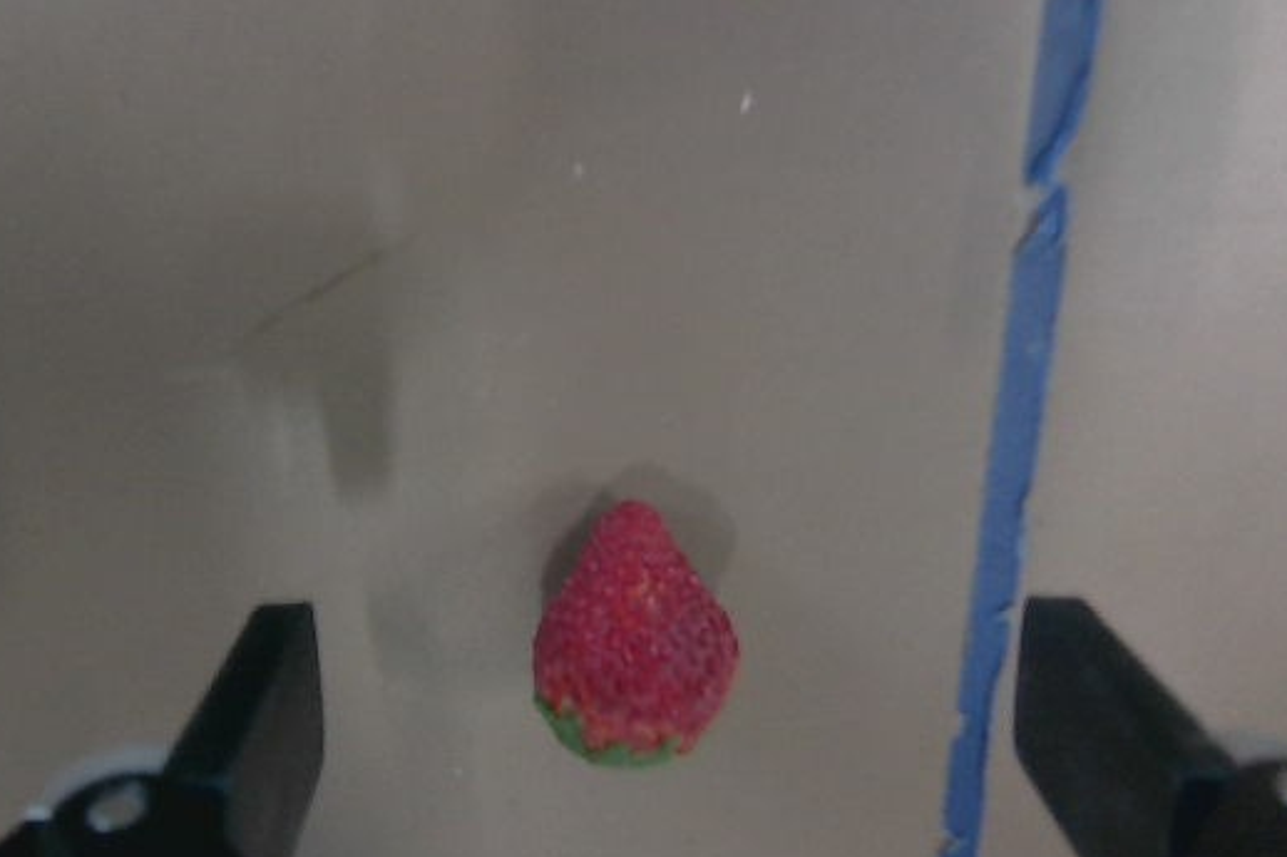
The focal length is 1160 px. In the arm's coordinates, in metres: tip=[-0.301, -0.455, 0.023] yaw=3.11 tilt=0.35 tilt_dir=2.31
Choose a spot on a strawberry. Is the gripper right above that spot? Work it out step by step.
Strawberry: at (637, 644)
Spot straight below the gripper: (635, 568)
Error right in the image ≈ -0.002 m
Error up in the image ≈ -0.007 m
Image right, in the arm's axes = (cos(yaw), sin(yaw)) = (cos(3.11), sin(3.11)) = (-1.000, 0.032)
Image up, in the arm's axes = (-sin(yaw), cos(yaw)) = (-0.032, -1.000)
Move = error right · image right + error up · image up = -0.002 · (-1.000, 0.032) + (-0.007) · (-0.032, -1.000) = (0.002, 0.007) m
Target = tip + move = (-0.301, -0.455) + (0.002, 0.007) = (-0.299, -0.448) m
Distance to move = √(0.002² + 0.007²) = 0.007 m
Lined up (within 0.02 m)? 0.007 < 0.02, so yes
